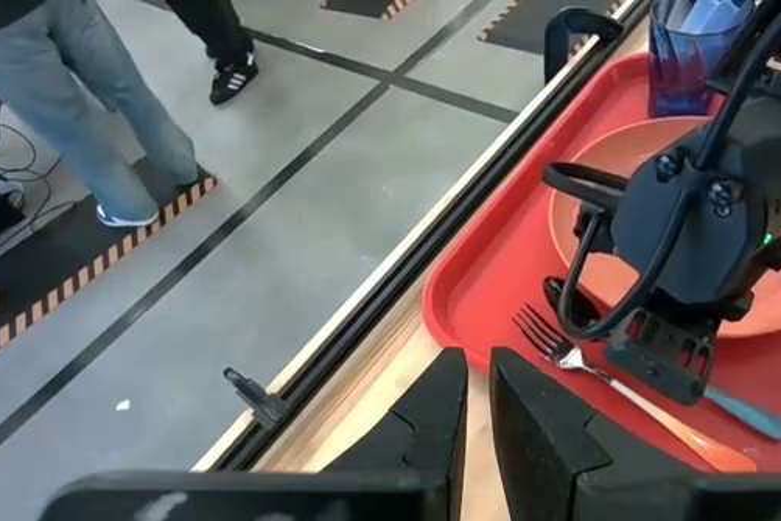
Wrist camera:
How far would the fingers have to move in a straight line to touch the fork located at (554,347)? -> About 33.0 centimetres
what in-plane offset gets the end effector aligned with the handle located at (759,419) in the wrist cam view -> 22.3 centimetres right, then 15.9 centimetres down
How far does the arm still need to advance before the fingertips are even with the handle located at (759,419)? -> About 21.0 centimetres
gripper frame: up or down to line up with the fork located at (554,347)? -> Down
